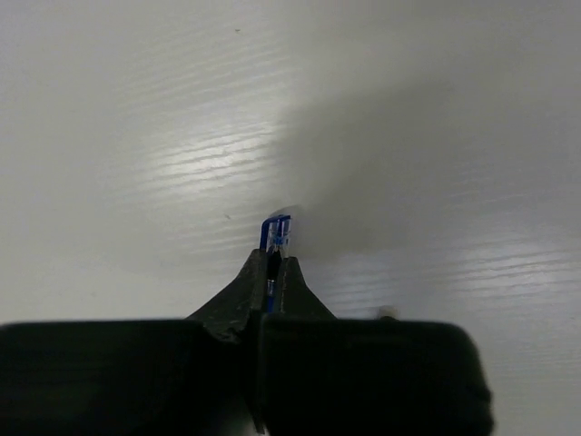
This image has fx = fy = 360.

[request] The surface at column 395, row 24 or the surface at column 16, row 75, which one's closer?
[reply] The surface at column 395, row 24.
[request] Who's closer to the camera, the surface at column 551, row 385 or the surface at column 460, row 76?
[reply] The surface at column 460, row 76.
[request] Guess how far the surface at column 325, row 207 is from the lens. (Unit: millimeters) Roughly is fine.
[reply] 149 mm.
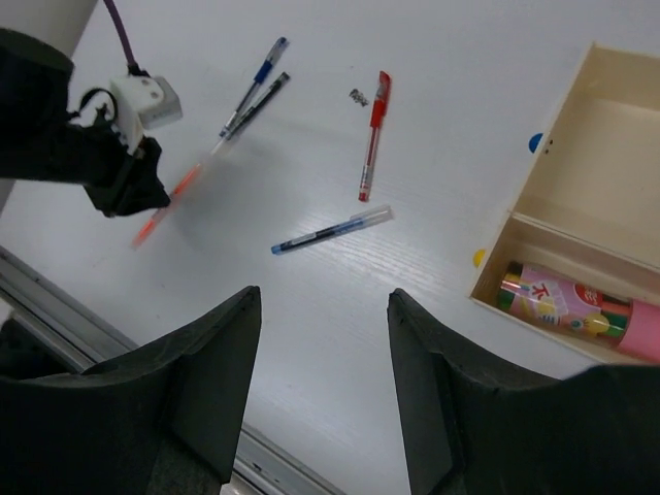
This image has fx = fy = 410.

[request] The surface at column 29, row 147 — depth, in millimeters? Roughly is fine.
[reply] 341 mm.
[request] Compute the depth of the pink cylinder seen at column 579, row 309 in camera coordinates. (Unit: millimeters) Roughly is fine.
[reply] 306 mm.
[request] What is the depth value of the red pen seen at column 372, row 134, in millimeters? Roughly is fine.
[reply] 444 mm.
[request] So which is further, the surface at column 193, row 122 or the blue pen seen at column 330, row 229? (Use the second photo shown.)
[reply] The surface at column 193, row 122.
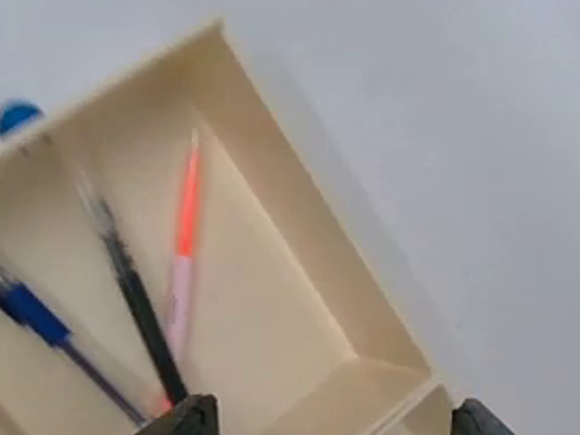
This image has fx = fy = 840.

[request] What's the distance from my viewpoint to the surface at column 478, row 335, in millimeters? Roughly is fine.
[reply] 429 mm.
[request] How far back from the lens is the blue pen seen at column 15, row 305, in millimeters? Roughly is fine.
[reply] 337 mm.
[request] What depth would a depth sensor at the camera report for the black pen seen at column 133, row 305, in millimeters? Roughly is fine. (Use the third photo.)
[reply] 358 mm.
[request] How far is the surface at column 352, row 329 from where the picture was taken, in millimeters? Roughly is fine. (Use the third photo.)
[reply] 382 mm.
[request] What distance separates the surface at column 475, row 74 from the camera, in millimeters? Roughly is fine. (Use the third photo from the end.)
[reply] 126 mm.
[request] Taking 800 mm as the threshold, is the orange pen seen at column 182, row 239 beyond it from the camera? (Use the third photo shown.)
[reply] Nope.
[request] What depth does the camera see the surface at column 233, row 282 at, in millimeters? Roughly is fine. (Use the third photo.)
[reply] 378 mm.
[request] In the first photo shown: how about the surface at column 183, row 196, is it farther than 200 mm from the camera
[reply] Nope.
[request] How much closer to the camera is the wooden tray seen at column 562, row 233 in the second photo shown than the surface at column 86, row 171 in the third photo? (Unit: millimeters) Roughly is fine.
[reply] 60 mm.
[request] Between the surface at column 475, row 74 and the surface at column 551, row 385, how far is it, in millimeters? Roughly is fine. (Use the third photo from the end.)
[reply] 146 mm.
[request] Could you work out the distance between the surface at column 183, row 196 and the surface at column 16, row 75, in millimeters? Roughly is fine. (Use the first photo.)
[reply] 84 mm.
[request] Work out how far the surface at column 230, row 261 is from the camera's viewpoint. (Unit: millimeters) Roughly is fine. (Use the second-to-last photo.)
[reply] 487 mm.
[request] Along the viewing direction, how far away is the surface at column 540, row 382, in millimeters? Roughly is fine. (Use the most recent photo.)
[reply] 442 mm.
